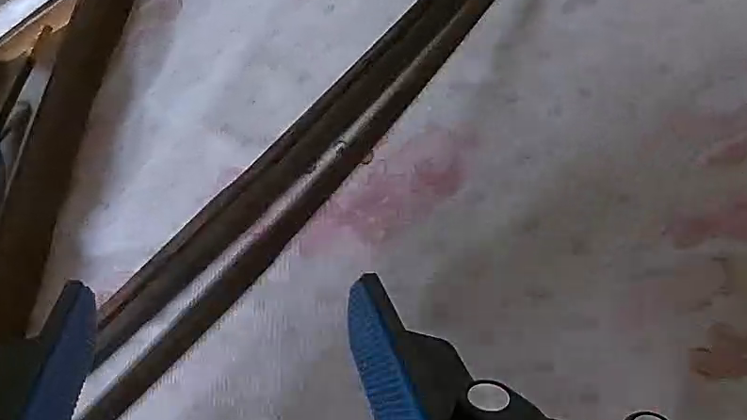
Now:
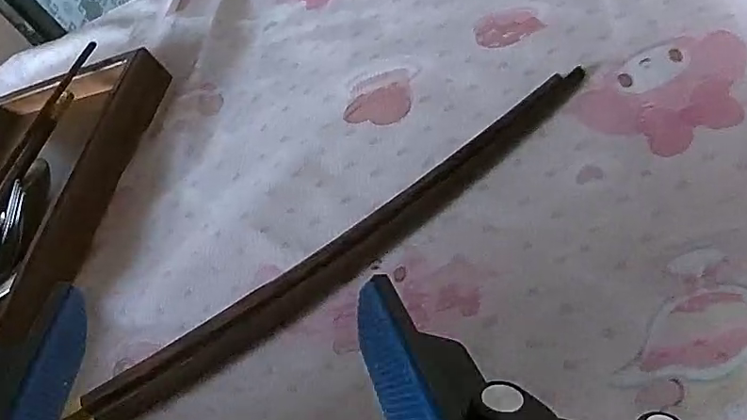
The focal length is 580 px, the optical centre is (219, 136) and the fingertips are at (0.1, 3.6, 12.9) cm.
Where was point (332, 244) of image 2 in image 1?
[290, 130]
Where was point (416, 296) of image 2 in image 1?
[387, 178]
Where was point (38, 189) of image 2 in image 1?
[17, 133]
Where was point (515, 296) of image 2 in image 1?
[504, 164]
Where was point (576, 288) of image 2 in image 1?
[577, 146]
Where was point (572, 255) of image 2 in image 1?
[568, 105]
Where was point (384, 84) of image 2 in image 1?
out of view
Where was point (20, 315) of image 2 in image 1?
[2, 264]
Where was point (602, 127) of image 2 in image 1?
out of view
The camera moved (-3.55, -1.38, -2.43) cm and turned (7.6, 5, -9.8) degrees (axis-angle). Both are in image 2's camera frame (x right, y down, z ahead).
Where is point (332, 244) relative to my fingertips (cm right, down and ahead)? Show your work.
Match in image 1: (290, 130)
Lens distortion: small
Without the rotation = (290, 130) rotated by (-7.6, -5, 9.8) degrees = (233, 215)
Parallax in x = 233 - 332 = -99 px
Pixels from centre = 233 - 219 = 14 px
Depth = (focal length × move right - pixels from centre × move ahead) / parallax = (580 × (-3.55) - 14 × (-2.43)) / (-99) = (-2059 - (-34.02)) / (-99) = -2024.98 / (-99) = 20.5 cm
Right of the camera = (x - centre x) × depth / focal length = (332 - 219) × 20.5 / 580 = 4.0 cm
Down from the camera = (y - centre y) × depth / focal length = (244 - 136) × 20.5 / 580 = 3.8 cm
Offset = (right, down, depth) - fingertips = (4.0, 3.8, 20.5) - (0.1, 3.6, 12.9) = (3.9, 0.2, 7.6) cm
Between the fingers? no
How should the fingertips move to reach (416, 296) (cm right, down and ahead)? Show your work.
Match in image 1: (387, 178)
Lens distortion: too large to triangulate
Depth by eye ≈ 16.9 cm
Right of the camera ≈ 6.2 cm
Down from the camera ≈ 5.0 cm
Offset = (right, down, depth) - fingertips = (6.2, 5.0, 16.9) - (0.1, 3.6, 12.9) = (6.1, 1.4, 4.0) cm
Between the fingers? no
